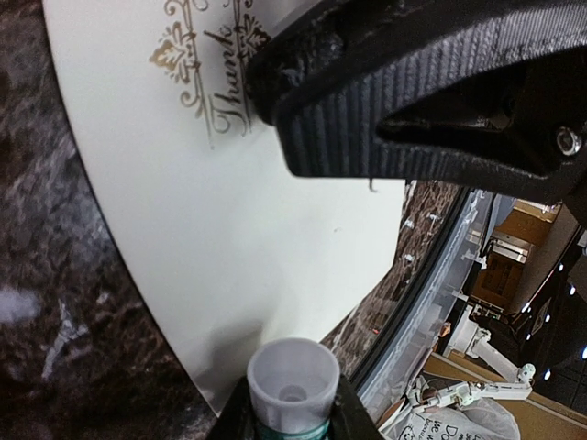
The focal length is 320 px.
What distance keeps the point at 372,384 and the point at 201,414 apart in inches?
7.84

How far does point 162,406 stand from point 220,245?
48 mm

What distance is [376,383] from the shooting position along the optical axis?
25.0 centimetres

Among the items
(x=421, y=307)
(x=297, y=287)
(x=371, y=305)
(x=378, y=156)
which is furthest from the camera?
(x=421, y=307)

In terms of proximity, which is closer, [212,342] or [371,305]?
[212,342]

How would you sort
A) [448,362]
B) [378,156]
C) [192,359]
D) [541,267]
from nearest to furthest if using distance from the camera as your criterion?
[378,156] < [192,359] < [448,362] < [541,267]

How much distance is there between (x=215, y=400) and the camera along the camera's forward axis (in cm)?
8.5

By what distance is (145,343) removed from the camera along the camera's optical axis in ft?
0.20

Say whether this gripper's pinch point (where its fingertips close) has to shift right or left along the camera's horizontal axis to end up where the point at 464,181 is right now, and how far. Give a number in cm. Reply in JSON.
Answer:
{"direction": "right", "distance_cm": 3.5}

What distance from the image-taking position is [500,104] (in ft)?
0.25

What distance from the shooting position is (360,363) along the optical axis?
19.6 centimetres

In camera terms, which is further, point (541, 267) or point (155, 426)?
point (541, 267)

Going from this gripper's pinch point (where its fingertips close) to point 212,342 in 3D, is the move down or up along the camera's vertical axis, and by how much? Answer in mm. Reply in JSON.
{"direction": "up", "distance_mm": 23}

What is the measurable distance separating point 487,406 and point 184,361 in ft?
3.62

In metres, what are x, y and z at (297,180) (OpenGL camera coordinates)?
(0.003, 0.010, -0.078)

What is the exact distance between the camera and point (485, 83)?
0.236ft

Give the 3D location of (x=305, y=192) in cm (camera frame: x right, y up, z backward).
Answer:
(0.5, 0.7, -8.3)

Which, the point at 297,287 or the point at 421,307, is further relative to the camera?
the point at 421,307

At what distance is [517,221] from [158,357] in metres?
5.62

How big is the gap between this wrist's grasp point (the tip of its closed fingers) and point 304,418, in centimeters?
2.7

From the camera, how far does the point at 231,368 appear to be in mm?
86

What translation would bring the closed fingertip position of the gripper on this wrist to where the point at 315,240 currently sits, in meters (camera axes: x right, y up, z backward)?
(0.006, 0.048, -0.002)

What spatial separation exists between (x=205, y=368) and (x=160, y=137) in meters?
0.06

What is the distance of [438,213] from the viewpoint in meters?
0.21

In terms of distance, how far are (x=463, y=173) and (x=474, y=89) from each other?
0.120 feet

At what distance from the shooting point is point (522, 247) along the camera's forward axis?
4.24 meters

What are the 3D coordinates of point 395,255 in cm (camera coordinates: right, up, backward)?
(5.9, -1.8, -16.2)
